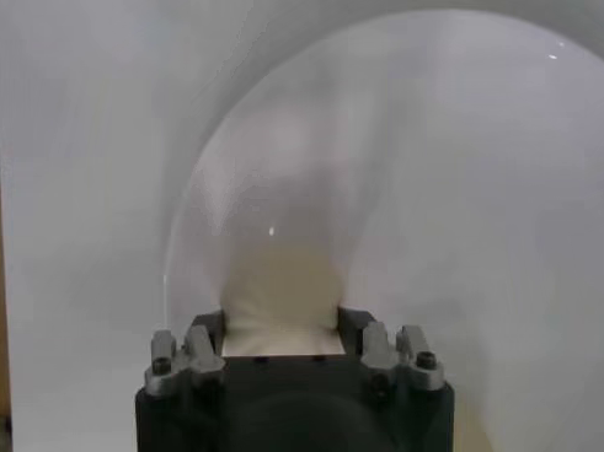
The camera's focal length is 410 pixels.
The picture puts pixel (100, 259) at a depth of 0.244 m.
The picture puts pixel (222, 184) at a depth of 0.235 m.
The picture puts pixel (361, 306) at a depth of 0.262 m.
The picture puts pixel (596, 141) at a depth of 0.258 m.
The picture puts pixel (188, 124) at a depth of 0.247 m.
